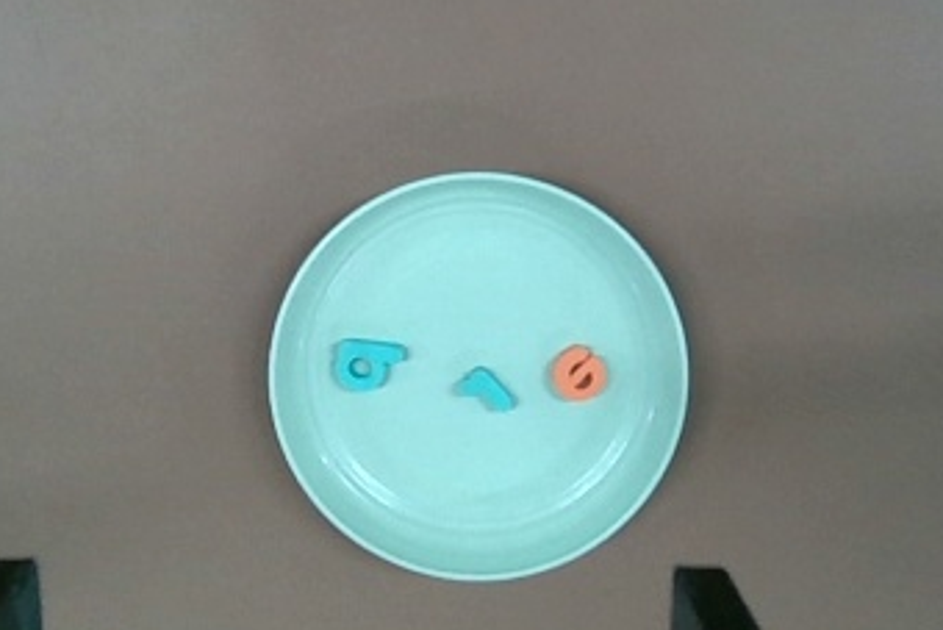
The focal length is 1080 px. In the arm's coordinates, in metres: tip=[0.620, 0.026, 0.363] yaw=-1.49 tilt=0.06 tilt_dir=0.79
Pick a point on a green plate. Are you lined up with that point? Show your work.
Green plate: pixel (478, 256)
Where the gripper would land: (436, 267)
Error right in the image ~ 0.020 m
Error up in the image ~ 0.005 m
Image right, in the arm's axes = (cos(yaw), sin(yaw)) = (cos(-1.49), sin(-1.49)) = (0.081, -0.997)
Image up, in the arm's axes = (-sin(yaw), cos(yaw)) = (0.997, 0.081)
Move = error right * image right + error up * image up = 0.020 * (0.081, -0.997) + 0.005 * (0.997, 0.081) = (0.007, -0.020) m
New position = tip + move = (0.620, 0.026) + (0.007, -0.020) = (0.627, 0.006) m
Length of the move = sqrt(0.007**2 + (-0.020)**2) = 0.021 m
Lined up (within 0.02 m)? 0.021 >= 0.02, so no
